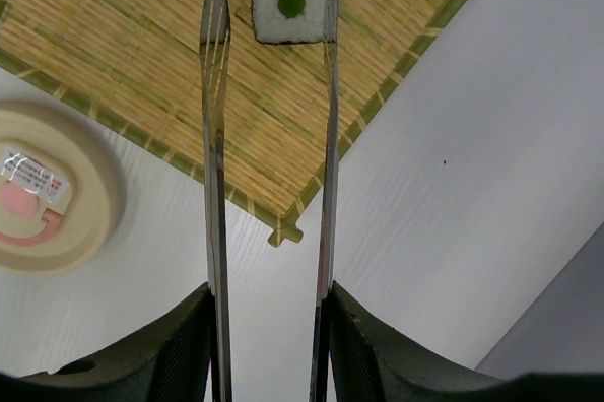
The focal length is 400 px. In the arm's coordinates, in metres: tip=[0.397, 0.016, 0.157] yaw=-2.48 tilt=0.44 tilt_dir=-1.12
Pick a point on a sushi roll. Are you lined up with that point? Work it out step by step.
Sushi roll: pixel (286, 10)
Where the gripper would land: (253, 181)
Offset right in the image ≈ 0.018 m
Offset up in the image ≈ 0.098 m
Image right, in the arm's axes = (cos(yaw), sin(yaw)) = (cos(-2.48), sin(-2.48)) = (-0.789, -0.614)
Image up, in the arm's axes = (-sin(yaw), cos(yaw)) = (0.614, -0.789)
Move = offset right × image right + offset up × image up = 0.018 × (-0.789, -0.614) + 0.098 × (0.614, -0.789) = (0.046, -0.088) m
New position = tip + move = (0.397, 0.016) + (0.046, -0.088) = (0.443, -0.072) m
Distance to move = √(0.046² + (-0.088)²) = 0.099 m
Lined up (within 0.02 m)? 0.099 ≥ 0.02, so no
